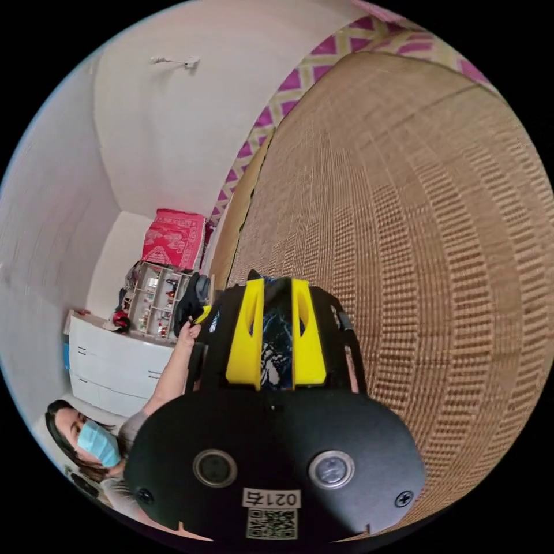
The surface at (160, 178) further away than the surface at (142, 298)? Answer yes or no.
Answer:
No
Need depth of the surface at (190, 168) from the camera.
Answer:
Around 1.57 m
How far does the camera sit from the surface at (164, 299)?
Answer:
Around 2.56 m
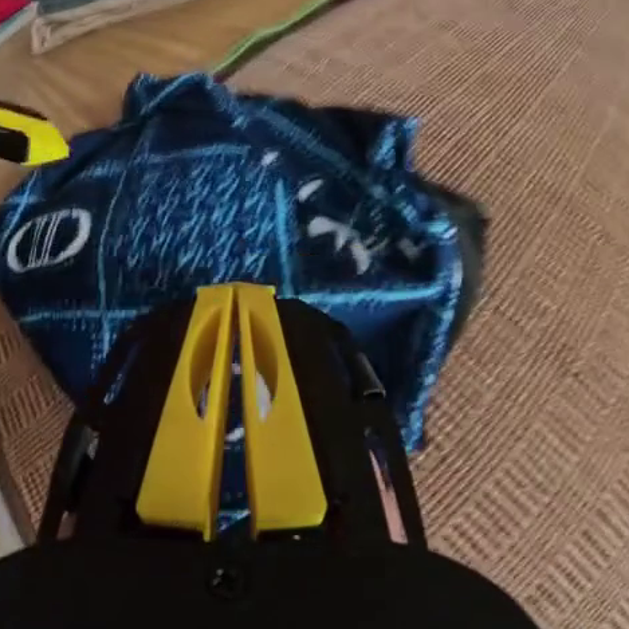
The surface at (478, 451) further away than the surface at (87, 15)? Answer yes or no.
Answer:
No
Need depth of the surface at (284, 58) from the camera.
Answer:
Around 0.39 m
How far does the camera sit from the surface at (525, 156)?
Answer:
Around 0.30 m
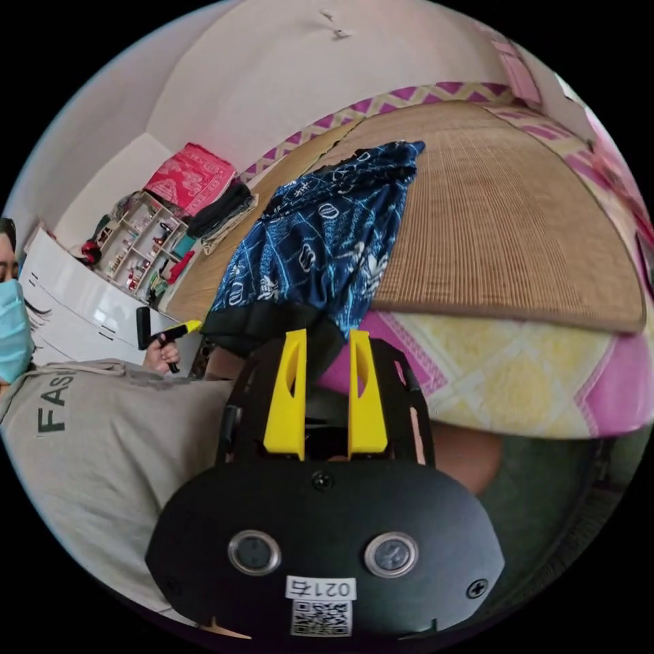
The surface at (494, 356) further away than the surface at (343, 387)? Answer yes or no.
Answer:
No
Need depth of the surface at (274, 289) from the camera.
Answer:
Around 0.40 m
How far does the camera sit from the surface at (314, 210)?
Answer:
Around 0.48 m
